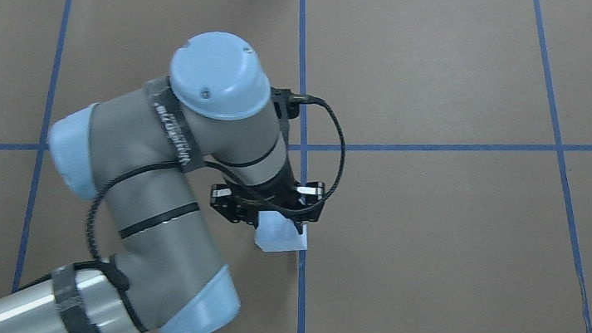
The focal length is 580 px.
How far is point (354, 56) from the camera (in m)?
0.96
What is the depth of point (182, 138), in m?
0.50
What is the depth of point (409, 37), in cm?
97.6
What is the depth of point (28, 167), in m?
0.89
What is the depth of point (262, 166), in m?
0.58
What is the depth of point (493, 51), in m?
0.97
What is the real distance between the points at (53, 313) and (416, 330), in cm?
48.3
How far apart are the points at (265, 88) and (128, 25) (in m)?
0.58
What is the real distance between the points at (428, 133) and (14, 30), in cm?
70.8
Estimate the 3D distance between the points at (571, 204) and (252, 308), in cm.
49.5
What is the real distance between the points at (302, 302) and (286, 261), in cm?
6.4
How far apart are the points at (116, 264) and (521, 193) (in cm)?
61.8
